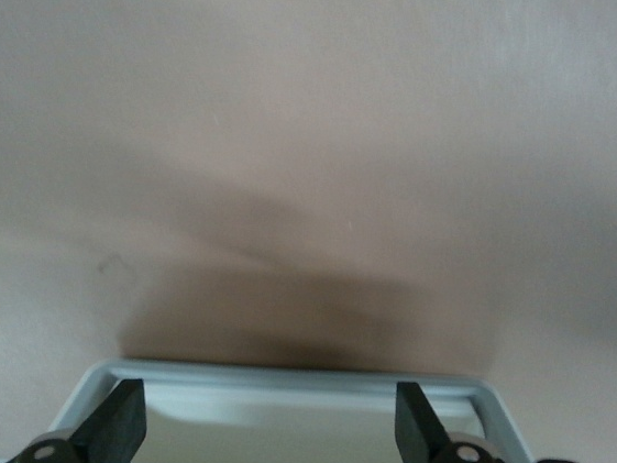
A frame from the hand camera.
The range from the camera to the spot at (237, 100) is 0.222 m.
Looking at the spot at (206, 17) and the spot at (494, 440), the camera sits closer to the spot at (206, 17).
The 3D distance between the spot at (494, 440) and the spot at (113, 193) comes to 0.282 m.
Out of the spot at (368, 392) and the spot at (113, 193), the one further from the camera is the spot at (368, 392).
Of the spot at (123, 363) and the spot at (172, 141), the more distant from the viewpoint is the spot at (123, 363).
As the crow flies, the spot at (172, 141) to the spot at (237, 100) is 0.043 m.
